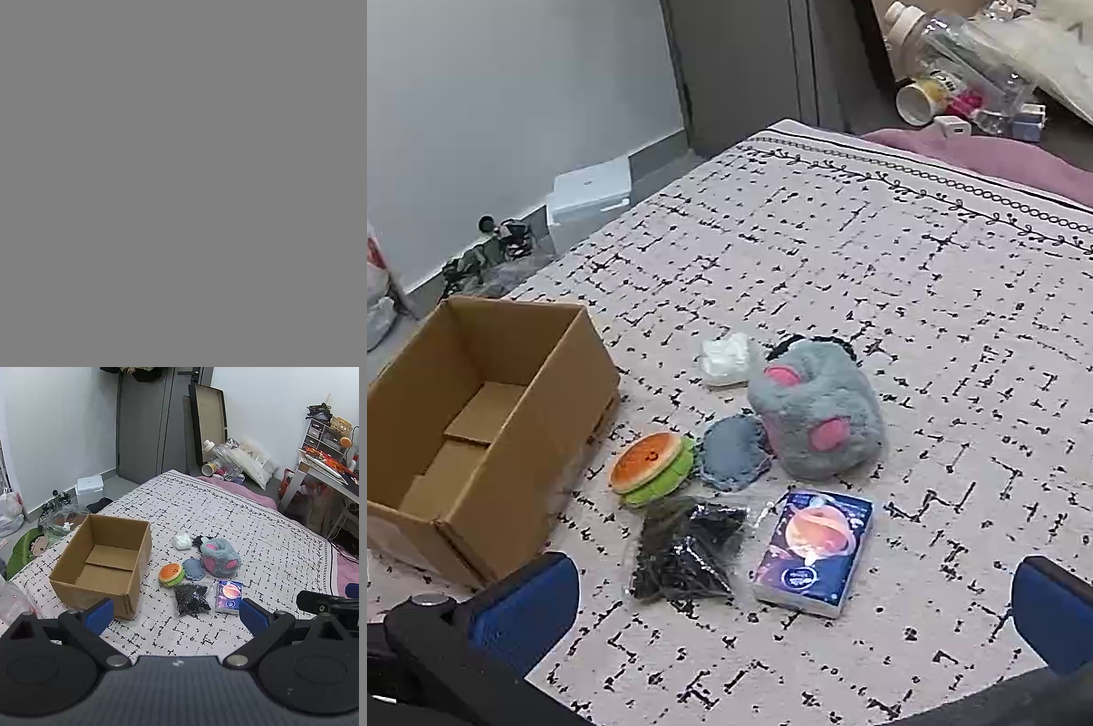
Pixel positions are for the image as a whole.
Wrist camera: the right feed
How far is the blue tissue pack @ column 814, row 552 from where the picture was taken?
0.368 meters

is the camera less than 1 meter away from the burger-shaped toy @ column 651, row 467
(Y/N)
Y

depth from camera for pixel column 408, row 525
0.367 meters

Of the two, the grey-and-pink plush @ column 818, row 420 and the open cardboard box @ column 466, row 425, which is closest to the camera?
the grey-and-pink plush

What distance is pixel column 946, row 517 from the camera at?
0.389 meters

